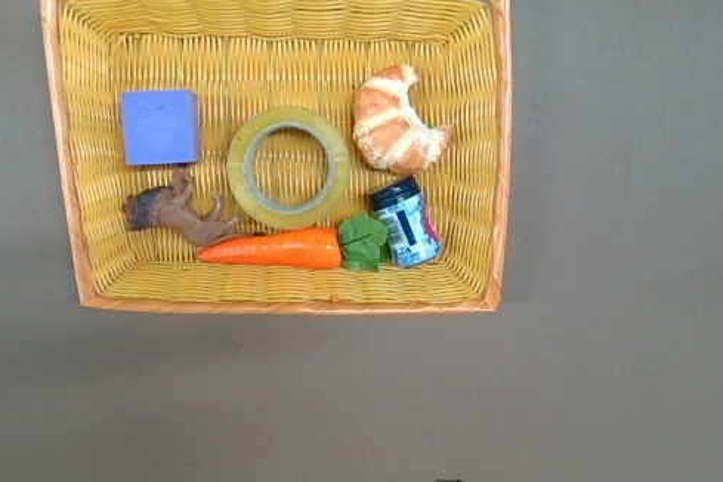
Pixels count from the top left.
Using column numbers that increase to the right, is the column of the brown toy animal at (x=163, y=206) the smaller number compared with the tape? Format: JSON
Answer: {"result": "yes"}
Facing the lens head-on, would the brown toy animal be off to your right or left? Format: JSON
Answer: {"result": "right"}
